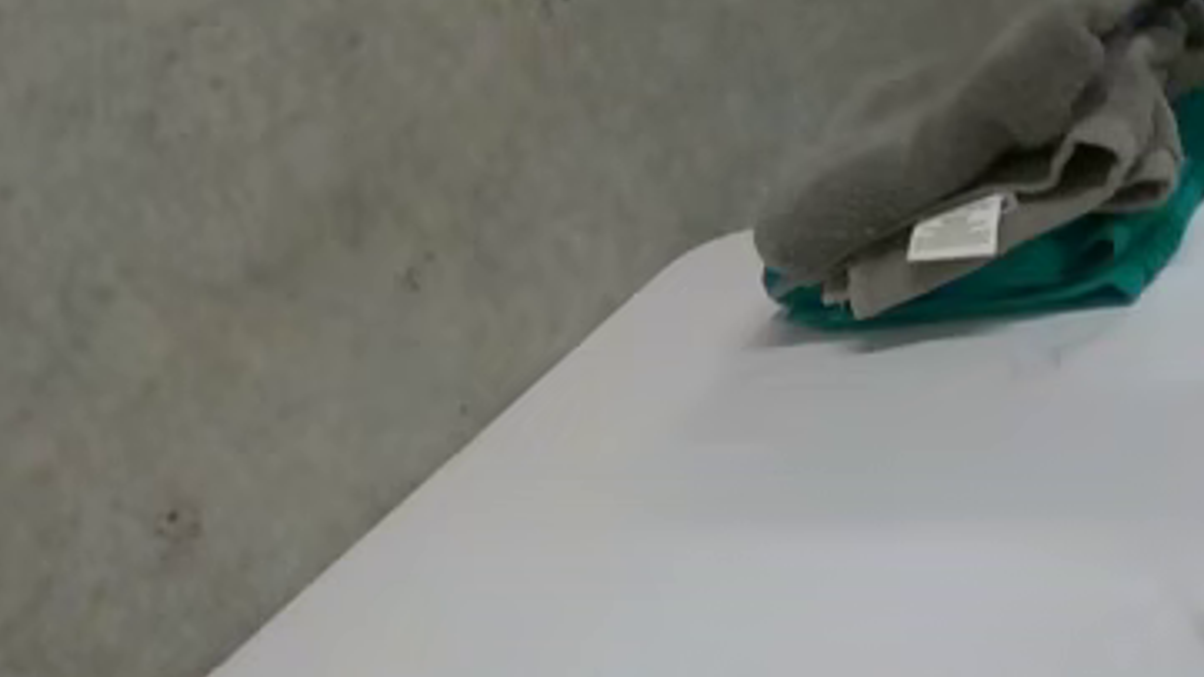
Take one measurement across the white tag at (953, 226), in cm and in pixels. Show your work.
Real span ≈ 4.0 cm
Edges: (915, 226), (998, 226)
Span in the image = 998 - 915 = 83 px
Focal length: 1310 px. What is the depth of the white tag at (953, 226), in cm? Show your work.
Distance = focal length × real span / span in the image = 1310 × 4.0 / 83 = 63.1 cm
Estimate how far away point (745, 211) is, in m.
1.055
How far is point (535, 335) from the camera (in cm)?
86.8
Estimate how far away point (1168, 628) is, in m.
0.388
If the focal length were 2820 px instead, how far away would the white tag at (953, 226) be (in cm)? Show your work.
Distance = focal length × real span / span in the image = 2820 × 4.0 / 83 = 135.9 cm
